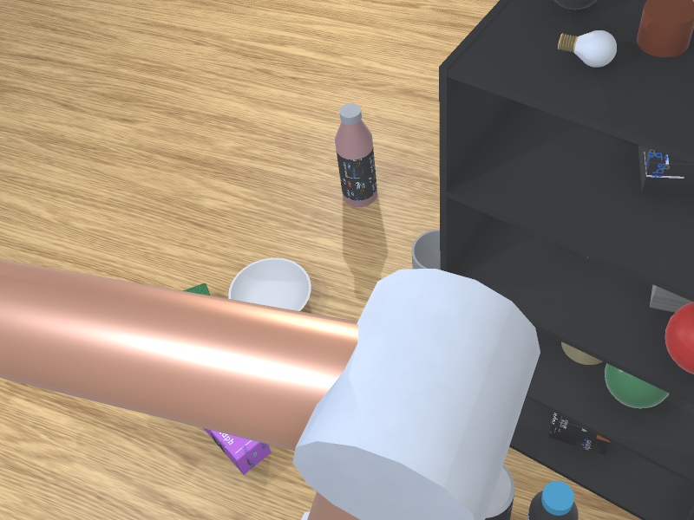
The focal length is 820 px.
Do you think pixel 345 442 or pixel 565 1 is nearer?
pixel 345 442

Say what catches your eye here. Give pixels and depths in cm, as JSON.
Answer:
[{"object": "bulb", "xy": [591, 47], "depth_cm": 56.9}, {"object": "cap", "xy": [666, 27], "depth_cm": 56.6}, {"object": "bottle", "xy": [356, 158], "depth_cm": 115.9}, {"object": "bowl", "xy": [272, 284], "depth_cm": 115.9}]

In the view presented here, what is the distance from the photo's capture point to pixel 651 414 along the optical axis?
2.754 ft

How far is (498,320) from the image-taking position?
1.309 ft

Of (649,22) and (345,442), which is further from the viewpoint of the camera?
(649,22)

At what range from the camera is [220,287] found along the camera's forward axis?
117.0cm

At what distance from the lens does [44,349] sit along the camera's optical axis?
1.531 feet

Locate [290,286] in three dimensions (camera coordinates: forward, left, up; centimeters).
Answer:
(115.4, 8.0, -3.7)

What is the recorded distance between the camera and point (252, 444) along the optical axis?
38.05 inches

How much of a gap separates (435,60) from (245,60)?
0.344 m

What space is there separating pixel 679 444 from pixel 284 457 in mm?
451

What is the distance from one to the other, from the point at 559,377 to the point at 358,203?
0.466 metres

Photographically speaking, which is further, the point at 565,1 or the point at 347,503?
the point at 565,1

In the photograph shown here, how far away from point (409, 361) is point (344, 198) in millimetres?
877

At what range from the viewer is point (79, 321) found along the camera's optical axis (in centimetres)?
46.0

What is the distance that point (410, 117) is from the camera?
1354mm

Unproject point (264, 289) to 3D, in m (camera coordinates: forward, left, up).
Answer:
(1.156, 0.117, -0.041)

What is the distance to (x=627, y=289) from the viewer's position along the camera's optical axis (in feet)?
2.559
